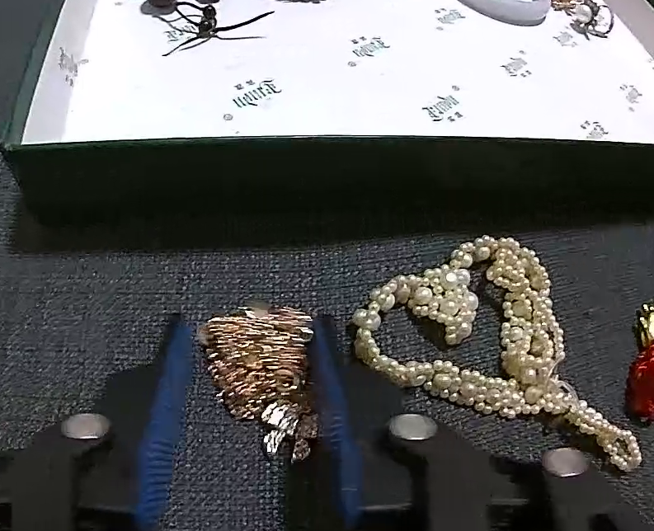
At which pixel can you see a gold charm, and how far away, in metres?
[650,367], 0.138 metres

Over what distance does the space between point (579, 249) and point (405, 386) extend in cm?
8.8

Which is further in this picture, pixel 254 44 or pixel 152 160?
pixel 254 44

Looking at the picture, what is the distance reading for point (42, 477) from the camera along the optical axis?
63 millimetres

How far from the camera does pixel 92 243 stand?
0.451 ft

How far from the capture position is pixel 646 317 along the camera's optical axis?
0.511 ft

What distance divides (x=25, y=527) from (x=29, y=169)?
93mm

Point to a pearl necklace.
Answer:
(491,334)

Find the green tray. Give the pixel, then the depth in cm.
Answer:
[384,169], 13.6 cm

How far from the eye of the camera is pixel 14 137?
0.369 ft

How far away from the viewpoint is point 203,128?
0.16 m

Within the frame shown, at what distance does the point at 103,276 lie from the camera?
0.437ft

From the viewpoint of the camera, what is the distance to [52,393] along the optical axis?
11.4 cm

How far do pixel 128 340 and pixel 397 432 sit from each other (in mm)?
78

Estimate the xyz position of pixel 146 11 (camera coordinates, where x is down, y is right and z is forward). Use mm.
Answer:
(-111, -77, 193)

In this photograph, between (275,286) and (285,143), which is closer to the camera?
(285,143)

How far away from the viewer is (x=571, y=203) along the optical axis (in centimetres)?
17.4

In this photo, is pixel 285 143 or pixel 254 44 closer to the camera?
pixel 285 143

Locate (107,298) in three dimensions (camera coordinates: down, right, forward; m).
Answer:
(0.010, -0.060, 0.130)

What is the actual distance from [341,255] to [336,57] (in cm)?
9.2
